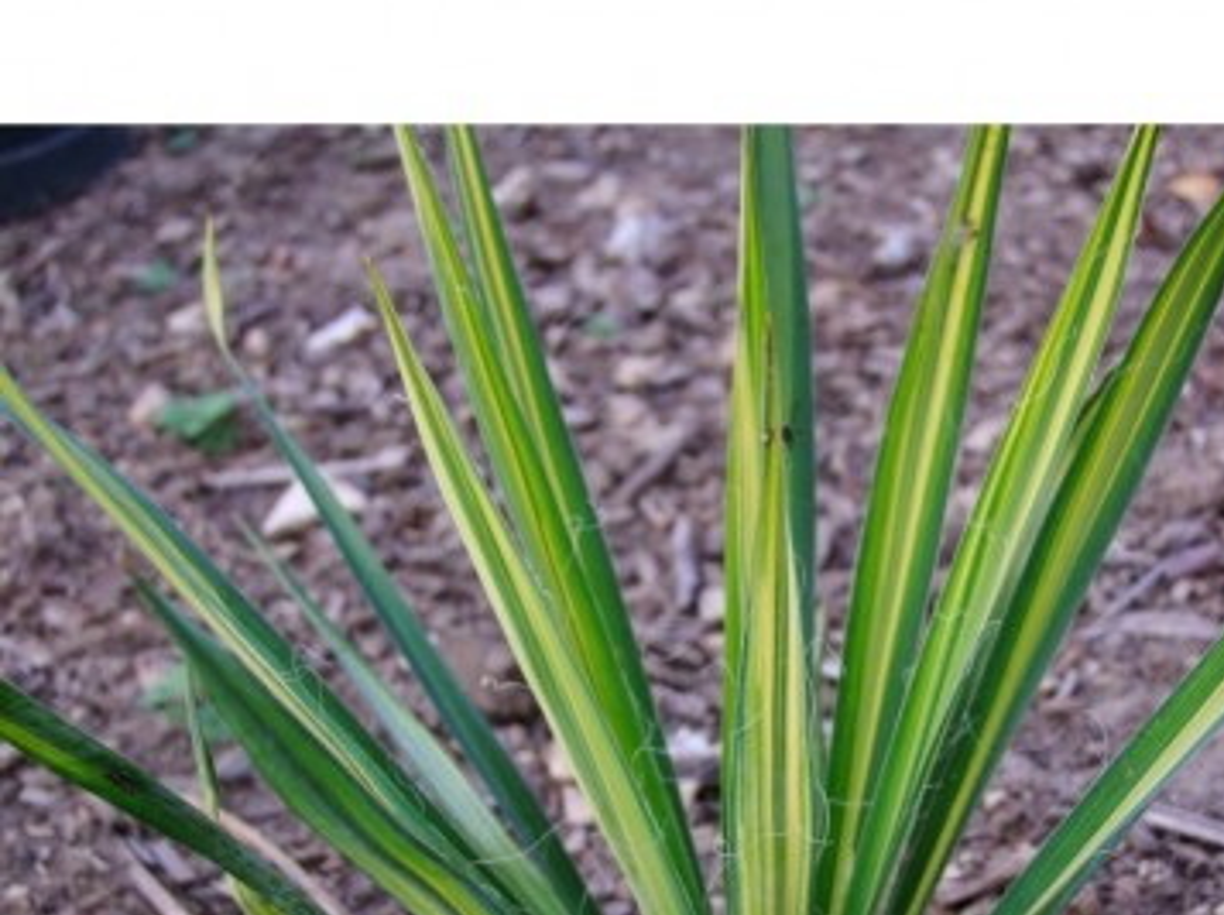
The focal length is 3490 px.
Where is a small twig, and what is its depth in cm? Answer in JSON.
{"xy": [327, 467], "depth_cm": 144.9}
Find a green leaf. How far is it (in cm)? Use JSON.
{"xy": [978, 608], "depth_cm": 97.3}
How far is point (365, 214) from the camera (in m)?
1.587
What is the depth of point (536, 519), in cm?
100.9
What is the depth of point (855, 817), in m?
1.004
